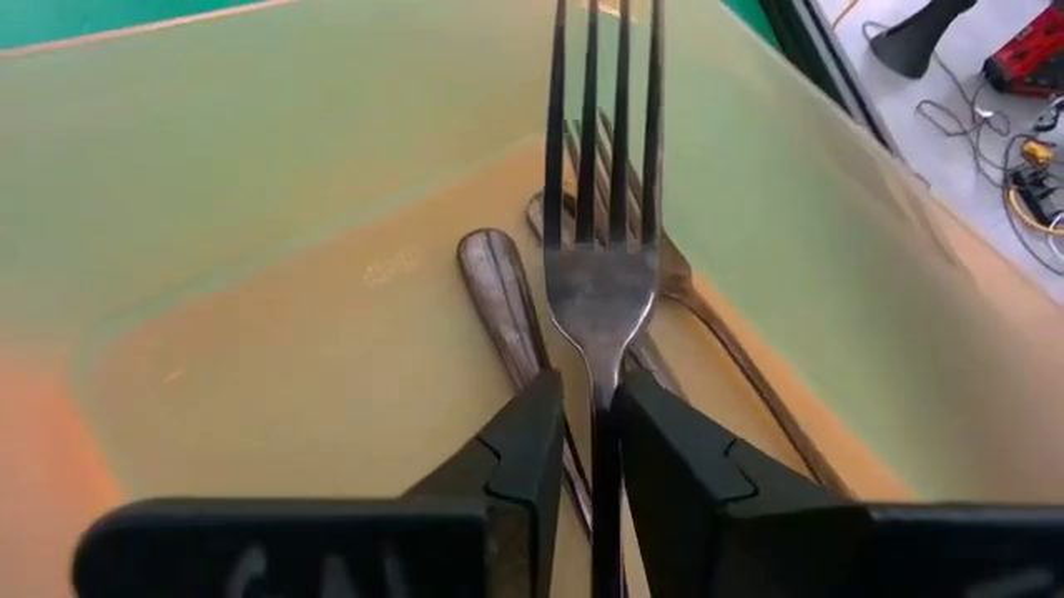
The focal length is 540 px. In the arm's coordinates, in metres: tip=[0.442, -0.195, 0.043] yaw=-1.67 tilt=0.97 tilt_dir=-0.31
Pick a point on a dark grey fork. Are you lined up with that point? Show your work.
Dark grey fork: pixel (600, 249)
Where the gripper would land if it went straight down: (589, 393)
Gap right in the image ≈ -0.003 m
Gap up in the image ≈ 0.023 m
Image right, in the arm's axes = (cos(yaw), sin(yaw)) = (cos(-1.67), sin(-1.67)) = (-0.099, -0.995)
Image up, in the arm's axes = (-sin(yaw), cos(yaw)) = (0.995, -0.099)
Move = gap right × image right + gap up × image up = -0.003 × (-0.099, -0.995) + 0.023 × (0.995, -0.099) = (0.023, 0.001) m
New position = tip + move = (0.442, -0.195) + (0.023, 0.001) = (0.465, -0.194) m
Distance to move = √(0.023² + 0.001²) = 0.023 m
Lined up (within 0.02 m)? 0.023 ≥ 0.02, so no
